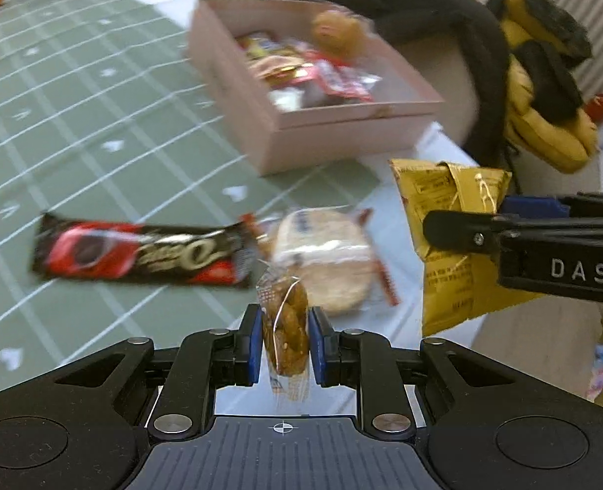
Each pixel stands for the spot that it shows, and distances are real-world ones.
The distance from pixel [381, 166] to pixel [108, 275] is 10.3 inches.
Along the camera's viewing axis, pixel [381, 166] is 13.8 inches out.
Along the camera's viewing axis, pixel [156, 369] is 3.4 inches out.
